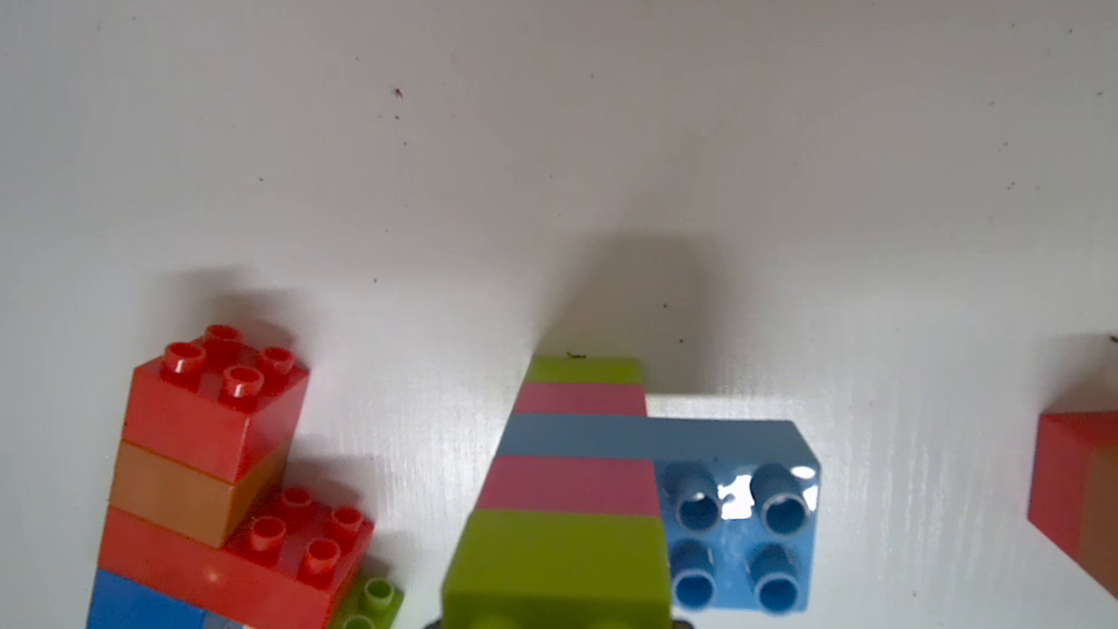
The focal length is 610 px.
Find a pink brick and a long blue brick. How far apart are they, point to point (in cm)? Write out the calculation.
Pink brick: at (599, 486), depth: about 10.6 cm
Long blue brick: at (737, 472), depth: about 12.0 cm
Gap in the image plane: about 2.8 cm
Depth gap = 12.0 - 10.6 = 1.4 cm
Total distance = sqrt(gap in the image plane^2 + depth gap^2) = sqrt(2.8^2 + 1.4^2) = 3.1 cm
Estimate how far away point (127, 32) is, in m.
0.15
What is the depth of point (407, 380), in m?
0.17
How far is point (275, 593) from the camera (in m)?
0.16
